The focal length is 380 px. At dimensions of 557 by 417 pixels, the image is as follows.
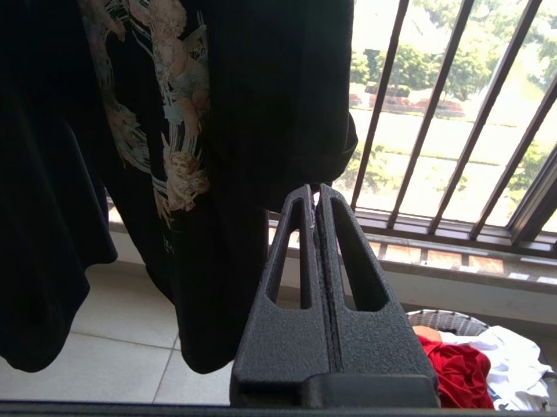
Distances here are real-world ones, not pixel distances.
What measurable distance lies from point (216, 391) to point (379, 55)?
1.001 meters

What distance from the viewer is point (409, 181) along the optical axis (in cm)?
105.2

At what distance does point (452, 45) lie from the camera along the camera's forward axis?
2.678 feet

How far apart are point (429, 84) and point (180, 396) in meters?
1.067

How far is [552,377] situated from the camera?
0.773m

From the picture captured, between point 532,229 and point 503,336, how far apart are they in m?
0.430

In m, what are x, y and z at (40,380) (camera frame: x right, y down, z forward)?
(-0.693, 0.503, 1.088)

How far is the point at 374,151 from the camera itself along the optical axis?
1.041 metres

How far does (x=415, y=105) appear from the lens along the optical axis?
3.055ft

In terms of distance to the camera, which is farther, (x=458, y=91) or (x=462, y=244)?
(x=462, y=244)

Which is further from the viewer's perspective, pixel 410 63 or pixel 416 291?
pixel 416 291

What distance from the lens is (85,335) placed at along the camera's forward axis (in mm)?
1195

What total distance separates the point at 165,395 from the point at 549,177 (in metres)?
1.234

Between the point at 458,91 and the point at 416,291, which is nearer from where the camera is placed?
the point at 458,91

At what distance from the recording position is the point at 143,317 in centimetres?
125.2

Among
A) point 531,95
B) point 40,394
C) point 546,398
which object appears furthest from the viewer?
point 40,394

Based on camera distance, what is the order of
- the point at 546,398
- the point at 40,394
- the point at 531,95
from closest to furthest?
1. the point at 546,398
2. the point at 531,95
3. the point at 40,394

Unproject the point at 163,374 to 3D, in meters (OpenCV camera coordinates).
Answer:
(-0.344, 0.498, 1.124)

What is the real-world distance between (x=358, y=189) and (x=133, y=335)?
2.766 ft

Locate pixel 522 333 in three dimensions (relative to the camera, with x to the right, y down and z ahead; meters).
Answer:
(0.840, 0.433, 1.281)

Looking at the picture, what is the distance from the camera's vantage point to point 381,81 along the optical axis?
88.7 centimetres

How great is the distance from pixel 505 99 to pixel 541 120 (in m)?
0.099

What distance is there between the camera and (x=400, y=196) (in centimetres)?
108.3
